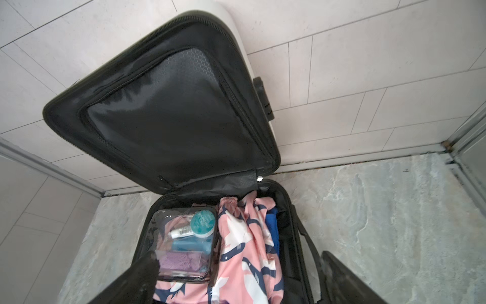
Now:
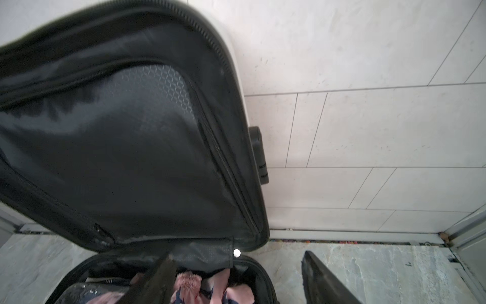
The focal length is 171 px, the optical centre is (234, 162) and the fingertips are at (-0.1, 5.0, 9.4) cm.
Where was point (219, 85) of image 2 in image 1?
[228, 54]
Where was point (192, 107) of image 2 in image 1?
[213, 72]
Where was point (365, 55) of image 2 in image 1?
out of view
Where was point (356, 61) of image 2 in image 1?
[330, 4]
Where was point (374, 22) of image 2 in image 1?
out of view
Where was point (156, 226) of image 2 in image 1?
[200, 169]
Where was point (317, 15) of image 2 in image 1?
out of view
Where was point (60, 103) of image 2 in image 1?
[132, 89]
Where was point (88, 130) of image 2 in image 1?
[151, 103]
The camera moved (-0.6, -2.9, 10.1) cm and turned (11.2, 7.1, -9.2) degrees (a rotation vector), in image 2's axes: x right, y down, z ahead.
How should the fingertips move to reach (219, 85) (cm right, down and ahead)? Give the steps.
In image 1: (228, 54)
Lens distortion: small
Without the rotation = (228, 54) rotated by (-11.2, -7.1, 9.2) degrees = (222, 94)
Parallax in y = 94 − 85 = 9 px, too small to triangulate
Depth ≈ 13.3 cm
Right of the camera ≈ -1.2 cm
Down from the camera ≈ -5.6 cm
Offset = (right, down, depth) − fingertips = (-1.2, -5.6, 13.3) − (-0.1, 5.0, 9.4) = (-1.1, -10.6, 3.9) cm
Between the fingers? no
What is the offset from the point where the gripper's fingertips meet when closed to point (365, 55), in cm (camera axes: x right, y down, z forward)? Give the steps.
In image 1: out of view, so can't triangulate
Depth ≈ 18.8 cm
Right of the camera ≈ 14.4 cm
Down from the camera ≈ -11.1 cm
Offset = (right, down, depth) − fingertips = (14.4, -11.1, 18.8) − (-0.1, 5.0, 9.4) = (14.5, -16.1, 9.4) cm
Between the fingers? no
